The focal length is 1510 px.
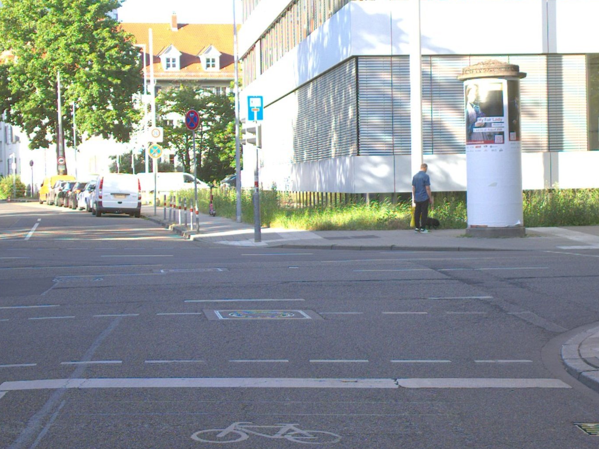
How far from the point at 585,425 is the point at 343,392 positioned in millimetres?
1996

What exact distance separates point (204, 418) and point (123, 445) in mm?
1097

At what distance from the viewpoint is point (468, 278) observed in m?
22.4

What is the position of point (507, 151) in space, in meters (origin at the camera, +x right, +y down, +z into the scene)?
(4.97, -1.73, 36.06)

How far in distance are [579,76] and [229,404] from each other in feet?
127

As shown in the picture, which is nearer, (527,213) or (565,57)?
(527,213)

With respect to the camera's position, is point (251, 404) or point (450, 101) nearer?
point (251, 404)

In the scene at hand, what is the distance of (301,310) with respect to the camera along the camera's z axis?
56.9 ft

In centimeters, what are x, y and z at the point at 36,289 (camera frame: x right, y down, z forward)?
(-373, 91, 2140)

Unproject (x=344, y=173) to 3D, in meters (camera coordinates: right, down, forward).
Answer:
(1.58, -1.76, 52.38)

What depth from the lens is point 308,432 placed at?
369 inches

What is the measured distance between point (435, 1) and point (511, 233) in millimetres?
13010

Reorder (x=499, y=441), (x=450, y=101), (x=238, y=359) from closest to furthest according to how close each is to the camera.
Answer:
(x=499, y=441), (x=238, y=359), (x=450, y=101)

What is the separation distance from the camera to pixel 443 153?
47196mm

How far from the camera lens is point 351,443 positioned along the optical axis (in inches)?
356

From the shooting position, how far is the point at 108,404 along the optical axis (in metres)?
10.5

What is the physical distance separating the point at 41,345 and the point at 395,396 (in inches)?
176

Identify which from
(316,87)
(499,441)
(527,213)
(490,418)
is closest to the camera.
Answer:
(499,441)

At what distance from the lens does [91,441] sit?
353 inches

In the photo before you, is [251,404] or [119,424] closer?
[119,424]

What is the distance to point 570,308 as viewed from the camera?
58.1 ft

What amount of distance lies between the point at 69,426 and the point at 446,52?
38.7 metres

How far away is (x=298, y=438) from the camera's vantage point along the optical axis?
9160 millimetres
